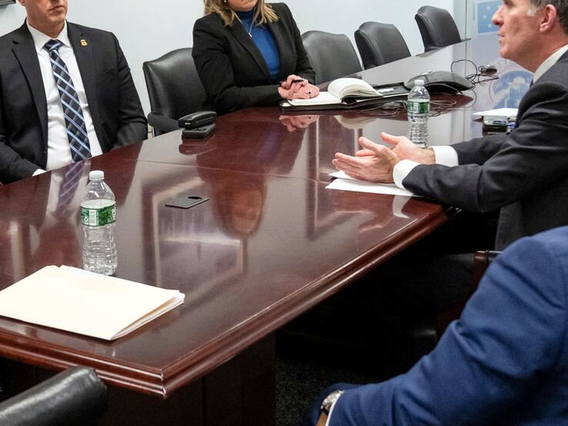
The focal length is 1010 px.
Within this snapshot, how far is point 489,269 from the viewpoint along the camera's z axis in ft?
4.61

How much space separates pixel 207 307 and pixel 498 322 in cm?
66

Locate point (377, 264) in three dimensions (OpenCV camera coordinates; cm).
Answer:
(20, 11, 217)

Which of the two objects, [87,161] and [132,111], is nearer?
[87,161]

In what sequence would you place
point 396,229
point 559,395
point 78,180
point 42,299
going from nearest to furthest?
point 559,395 < point 42,299 < point 396,229 < point 78,180

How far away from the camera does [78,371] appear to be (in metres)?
1.61

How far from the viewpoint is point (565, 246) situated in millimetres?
1320

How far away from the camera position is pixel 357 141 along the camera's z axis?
10.6 ft

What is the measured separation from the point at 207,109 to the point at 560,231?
3.26 m

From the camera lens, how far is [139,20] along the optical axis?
5.42 meters

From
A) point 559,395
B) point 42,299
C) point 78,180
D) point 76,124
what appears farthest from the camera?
point 76,124

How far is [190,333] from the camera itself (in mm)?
1739

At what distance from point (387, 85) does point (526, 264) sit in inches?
120

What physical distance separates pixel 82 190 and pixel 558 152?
4.14 ft

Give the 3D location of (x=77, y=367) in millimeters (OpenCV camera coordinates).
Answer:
(-334, 250, 1620)

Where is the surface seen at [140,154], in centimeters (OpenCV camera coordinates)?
(-46, -18, 320)

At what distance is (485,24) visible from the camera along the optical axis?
370 inches

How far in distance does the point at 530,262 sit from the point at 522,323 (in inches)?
3.2

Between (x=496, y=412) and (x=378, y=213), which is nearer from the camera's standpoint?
(x=496, y=412)

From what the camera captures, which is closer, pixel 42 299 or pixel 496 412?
pixel 496 412

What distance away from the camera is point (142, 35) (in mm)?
5464

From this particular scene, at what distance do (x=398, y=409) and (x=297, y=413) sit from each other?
1.48 m

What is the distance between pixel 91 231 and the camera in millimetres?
2128
